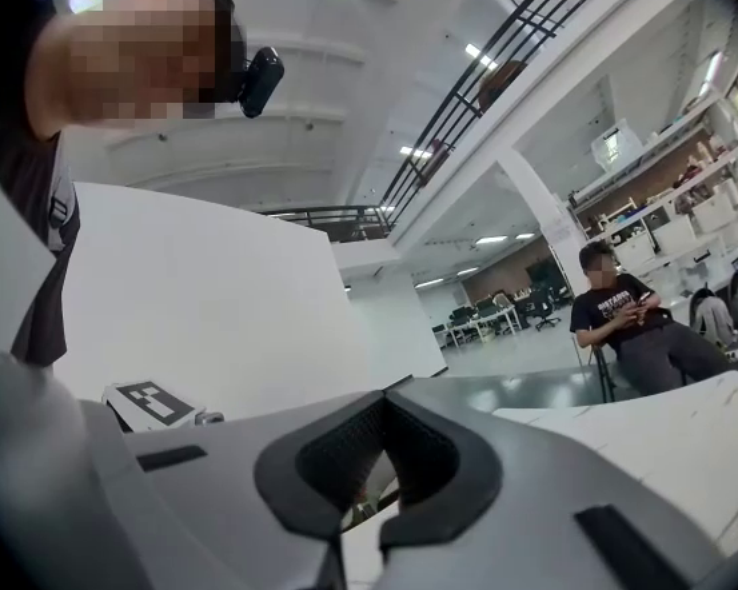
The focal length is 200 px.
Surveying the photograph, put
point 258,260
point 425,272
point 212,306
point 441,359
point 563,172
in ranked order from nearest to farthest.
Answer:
point 212,306 → point 258,260 → point 563,172 → point 441,359 → point 425,272

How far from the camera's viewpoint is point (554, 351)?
2.35 m

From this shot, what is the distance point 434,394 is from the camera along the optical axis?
2.72 m

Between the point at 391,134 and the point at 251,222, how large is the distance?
5.07 m

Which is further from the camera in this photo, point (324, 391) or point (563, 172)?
point (563, 172)

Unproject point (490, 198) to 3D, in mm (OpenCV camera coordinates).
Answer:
(1884, -1545, 2676)

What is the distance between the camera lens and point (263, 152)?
412.4 cm

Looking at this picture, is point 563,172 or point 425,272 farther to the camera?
point 425,272

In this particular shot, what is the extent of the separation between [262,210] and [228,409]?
646.9cm

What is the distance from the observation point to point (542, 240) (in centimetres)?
454.7

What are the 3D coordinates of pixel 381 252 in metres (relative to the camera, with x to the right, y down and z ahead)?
(0.208, -0.752, 3.561)

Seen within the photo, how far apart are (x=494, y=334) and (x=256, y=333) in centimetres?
623.0

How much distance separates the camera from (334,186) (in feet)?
18.47

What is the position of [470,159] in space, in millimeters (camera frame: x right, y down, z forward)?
(1142, -1587, 1913)

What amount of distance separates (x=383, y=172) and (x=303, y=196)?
257.7 centimetres

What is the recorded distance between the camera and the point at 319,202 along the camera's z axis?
641.6cm

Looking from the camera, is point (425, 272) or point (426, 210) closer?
point (426, 210)

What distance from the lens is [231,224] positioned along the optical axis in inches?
50.16

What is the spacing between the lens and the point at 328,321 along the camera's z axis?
131.3 cm

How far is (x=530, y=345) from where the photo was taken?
3211mm

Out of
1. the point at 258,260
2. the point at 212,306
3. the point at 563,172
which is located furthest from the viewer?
the point at 563,172

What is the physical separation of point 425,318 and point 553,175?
12.976ft

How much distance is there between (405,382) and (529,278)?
4661 millimetres
